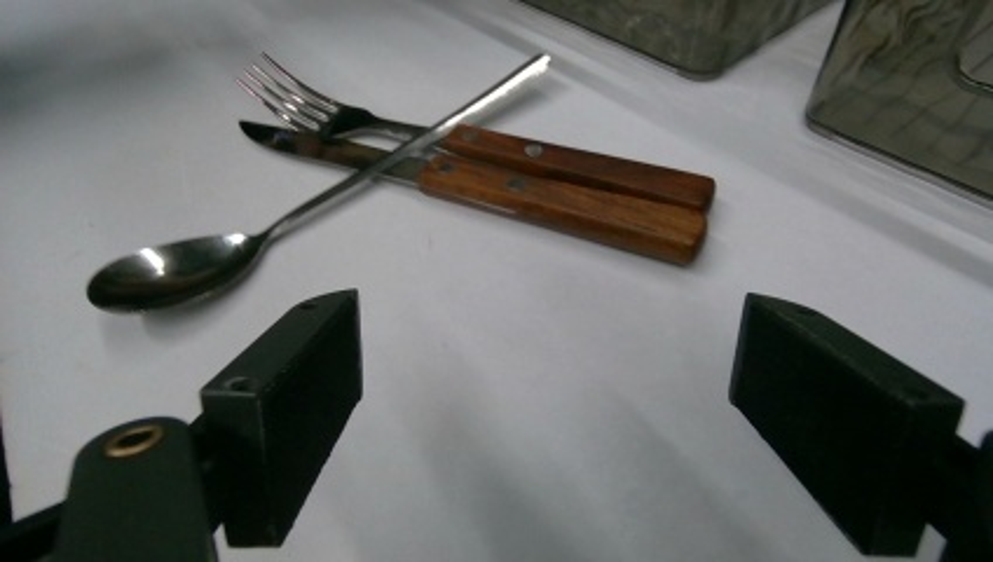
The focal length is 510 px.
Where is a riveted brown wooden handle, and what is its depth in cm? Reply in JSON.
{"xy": [546, 160], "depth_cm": 17.3}
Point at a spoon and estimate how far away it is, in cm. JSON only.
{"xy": [169, 275], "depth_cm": 16.4}
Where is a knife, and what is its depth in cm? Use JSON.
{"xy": [652, 228], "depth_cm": 14.9}
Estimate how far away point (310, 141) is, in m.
0.21
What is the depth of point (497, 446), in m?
0.12
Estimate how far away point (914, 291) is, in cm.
13.5
